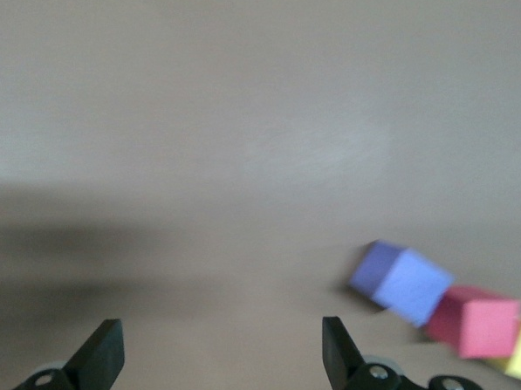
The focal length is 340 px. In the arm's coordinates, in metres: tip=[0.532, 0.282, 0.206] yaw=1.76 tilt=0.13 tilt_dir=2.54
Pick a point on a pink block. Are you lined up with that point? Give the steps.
Pink block: at (474, 319)
Going straight down, the gripper lands at: (216, 248)
Error right in the image ≈ 0.267 m
Error up in the image ≈ -0.077 m
Image right, in the arm's axes = (cos(yaw), sin(yaw)) = (cos(1.76), sin(1.76)) = (-0.188, 0.982)
Image up, in the arm's axes = (-sin(yaw), cos(yaw)) = (-0.982, -0.188)
Move = error right × image right + error up × image up = 0.267 × (-0.188, 0.982) + (-0.077) × (-0.982, -0.188) = (0.025, 0.277) m
Goal = tip + move = (0.532, 0.282) + (0.025, 0.277) = (0.557, 0.559) m
Length of the move = √(0.025² + 0.277²) = 0.278 m
Lined up (within 0.02 m)? 0.278 ≥ 0.02, so no
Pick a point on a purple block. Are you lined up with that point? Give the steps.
Purple block: at (404, 282)
Going straight down, the gripper lands at: (216, 248)
Error right in the image ≈ 0.186 m
Error up in the image ≈ -0.030 m
Image right, in the arm's axes = (cos(yaw), sin(yaw)) = (cos(1.76), sin(1.76)) = (-0.188, 0.982)
Image up, in the arm's axes = (-sin(yaw), cos(yaw)) = (-0.982, -0.188)
Move = error right × image right + error up × image up = 0.186 × (-0.188, 0.982) + (-0.030) × (-0.982, -0.188) = (-0.006, 0.188) m
Goal = tip + move = (0.532, 0.282) + (-0.006, 0.188) = (0.526, 0.470) m
Length of the move = √((-0.006)² + 0.188²) = 0.188 m
Lined up (within 0.02 m)? 0.188 ≥ 0.02, so no
